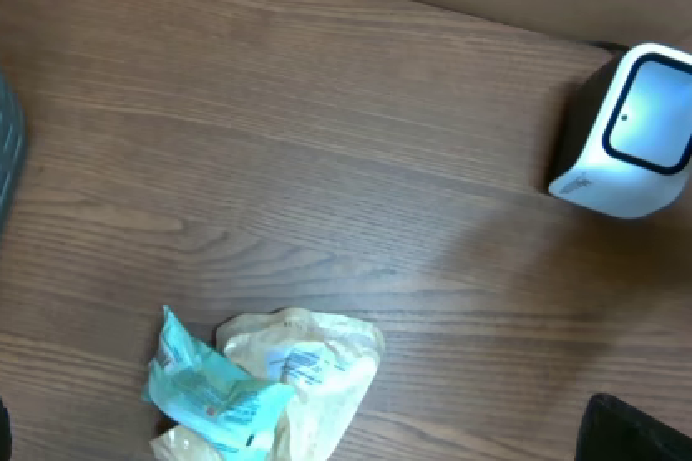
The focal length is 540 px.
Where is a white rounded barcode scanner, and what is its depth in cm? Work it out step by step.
Position in the image: (643, 106)
Edge pixels: (605, 213), (665, 47)
Size in the image = √((665 − 605)² + (213 − 47)²) = 177 px
True size ≈ 13.9 cm
Distance from the camera = focal length × true size ÷ size in the image = 540 × 13.9 ÷ 177 = 42.4 cm
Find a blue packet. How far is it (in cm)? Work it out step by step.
Position in the image: (229, 405)
Edge pixels: (152, 360), (274, 438)
Size in the image = √((274 − 152)² + (438 − 360)²) = 145 px
True size ≈ 10.4 cm
Distance from the camera = focal length × true size ÷ size in the image = 540 × 10.4 ÷ 145 = 38.7 cm
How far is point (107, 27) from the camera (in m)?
0.482
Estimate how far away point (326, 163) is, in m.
0.478
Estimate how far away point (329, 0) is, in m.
0.501
